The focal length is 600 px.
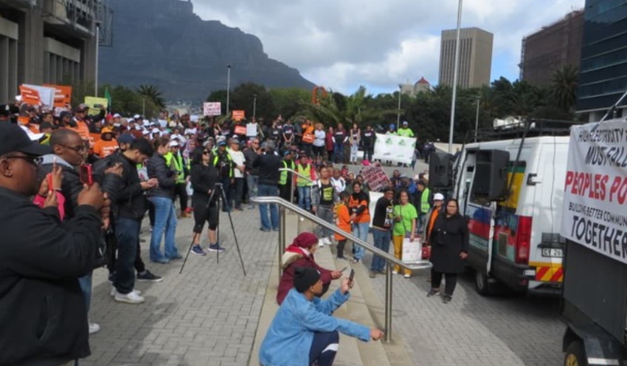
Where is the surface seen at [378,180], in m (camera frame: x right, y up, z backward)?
(1.83, 0.08, -16.77)

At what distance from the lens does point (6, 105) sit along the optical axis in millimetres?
6484

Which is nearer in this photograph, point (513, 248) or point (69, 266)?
point (69, 266)

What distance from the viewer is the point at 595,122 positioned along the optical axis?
18.6 feet

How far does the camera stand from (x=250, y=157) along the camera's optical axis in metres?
16.6

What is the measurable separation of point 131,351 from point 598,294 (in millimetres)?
4291

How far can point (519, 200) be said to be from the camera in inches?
336

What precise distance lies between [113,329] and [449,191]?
336 inches

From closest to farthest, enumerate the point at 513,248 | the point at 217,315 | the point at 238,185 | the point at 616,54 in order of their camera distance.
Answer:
the point at 217,315, the point at 513,248, the point at 238,185, the point at 616,54

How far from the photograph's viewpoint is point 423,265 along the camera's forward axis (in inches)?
299

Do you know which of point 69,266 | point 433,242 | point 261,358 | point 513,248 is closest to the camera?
point 69,266

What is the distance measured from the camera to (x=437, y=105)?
7446cm

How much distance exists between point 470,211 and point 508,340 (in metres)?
3.27

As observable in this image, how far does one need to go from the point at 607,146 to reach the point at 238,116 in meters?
26.0

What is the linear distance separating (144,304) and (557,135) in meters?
7.55

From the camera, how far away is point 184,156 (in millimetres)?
16071

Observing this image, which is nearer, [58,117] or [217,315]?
[217,315]

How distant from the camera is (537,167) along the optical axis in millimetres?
8420

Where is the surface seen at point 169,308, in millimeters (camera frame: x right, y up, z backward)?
(-1660, -1452, -6942)

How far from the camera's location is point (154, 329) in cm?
617

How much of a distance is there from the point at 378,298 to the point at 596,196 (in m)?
5.11

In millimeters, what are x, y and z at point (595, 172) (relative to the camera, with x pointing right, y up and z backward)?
(2568, 98, -5350)

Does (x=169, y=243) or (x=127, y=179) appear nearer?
(x=127, y=179)
